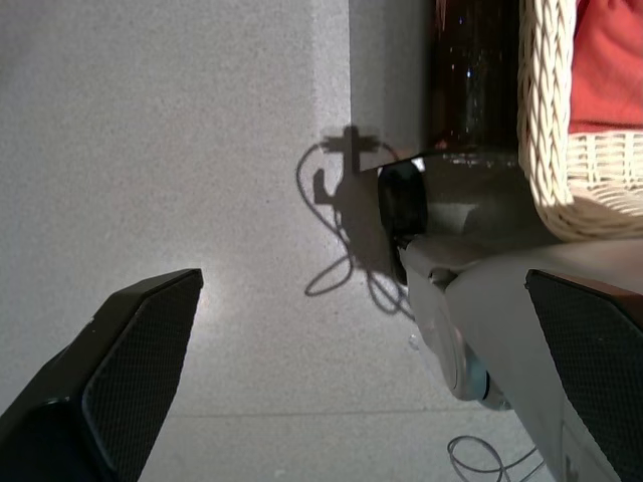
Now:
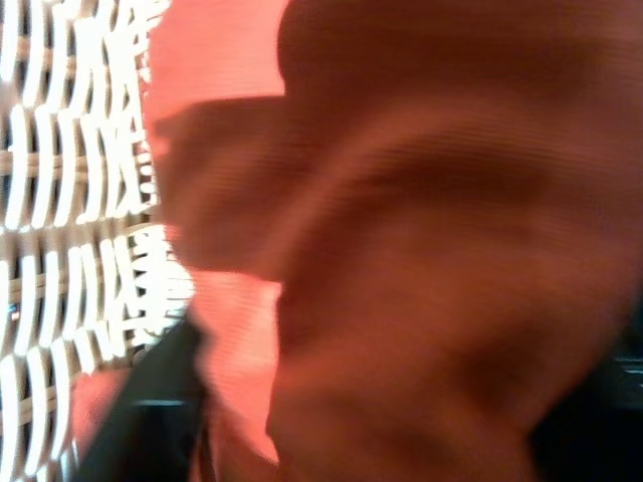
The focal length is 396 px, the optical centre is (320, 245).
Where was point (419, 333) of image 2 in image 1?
out of view
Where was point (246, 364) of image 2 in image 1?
out of view
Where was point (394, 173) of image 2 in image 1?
out of view
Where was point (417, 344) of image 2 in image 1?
out of view
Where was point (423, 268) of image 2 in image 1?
out of view
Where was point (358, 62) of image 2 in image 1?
out of view
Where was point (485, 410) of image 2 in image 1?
out of view
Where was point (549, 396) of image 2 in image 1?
out of view
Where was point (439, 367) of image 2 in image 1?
out of view
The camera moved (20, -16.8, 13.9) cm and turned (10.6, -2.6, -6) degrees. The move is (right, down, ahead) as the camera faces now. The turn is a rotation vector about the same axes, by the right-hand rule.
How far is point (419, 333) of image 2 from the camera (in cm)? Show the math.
In image 1: out of view, so can't triangulate
Estimated depth ≈ 7.9 cm
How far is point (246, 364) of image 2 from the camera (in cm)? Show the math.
In image 1: out of view, so can't triangulate
Estimated depth ≈ 8.5 cm
